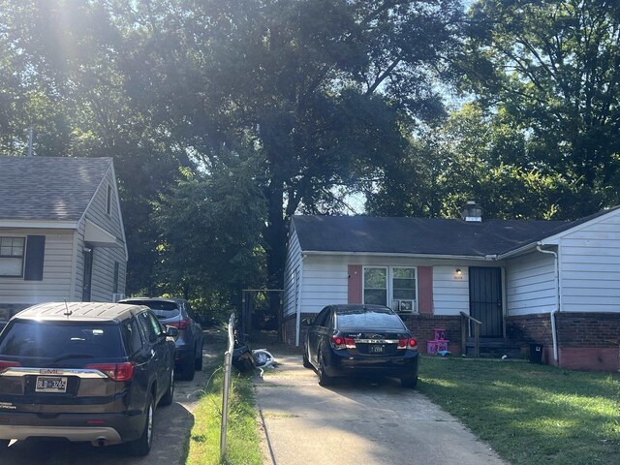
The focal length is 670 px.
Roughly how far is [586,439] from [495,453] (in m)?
1.06

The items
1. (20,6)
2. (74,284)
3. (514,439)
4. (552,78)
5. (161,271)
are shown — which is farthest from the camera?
(552,78)

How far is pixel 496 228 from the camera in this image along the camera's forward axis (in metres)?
24.7

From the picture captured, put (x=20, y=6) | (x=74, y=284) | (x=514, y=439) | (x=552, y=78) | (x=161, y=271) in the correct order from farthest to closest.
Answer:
(x=552, y=78)
(x=20, y=6)
(x=161, y=271)
(x=74, y=284)
(x=514, y=439)

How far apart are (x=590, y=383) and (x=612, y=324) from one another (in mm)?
4559

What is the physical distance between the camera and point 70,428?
6562mm

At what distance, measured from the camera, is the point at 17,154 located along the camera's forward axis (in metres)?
35.0

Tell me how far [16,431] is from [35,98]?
104 ft

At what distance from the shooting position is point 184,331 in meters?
13.0

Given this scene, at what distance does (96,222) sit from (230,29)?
14146mm

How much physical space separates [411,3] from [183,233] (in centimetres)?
1816

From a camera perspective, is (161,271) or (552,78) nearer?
(161,271)

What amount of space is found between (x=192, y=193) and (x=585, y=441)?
63.9ft

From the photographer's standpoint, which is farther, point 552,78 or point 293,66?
point 552,78

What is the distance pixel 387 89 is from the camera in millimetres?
35812

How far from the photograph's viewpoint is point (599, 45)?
3784 cm

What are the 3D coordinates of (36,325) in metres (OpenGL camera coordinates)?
(-2.89, -0.98, -7.04)

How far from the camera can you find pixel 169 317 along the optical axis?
43.5ft

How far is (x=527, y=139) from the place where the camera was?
38.8m

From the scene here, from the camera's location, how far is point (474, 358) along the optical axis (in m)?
18.2

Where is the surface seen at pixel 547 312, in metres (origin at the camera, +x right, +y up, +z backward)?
(6.45, -2.17, -18.09)

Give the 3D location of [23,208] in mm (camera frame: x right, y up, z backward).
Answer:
(-7778, 645, -18125)
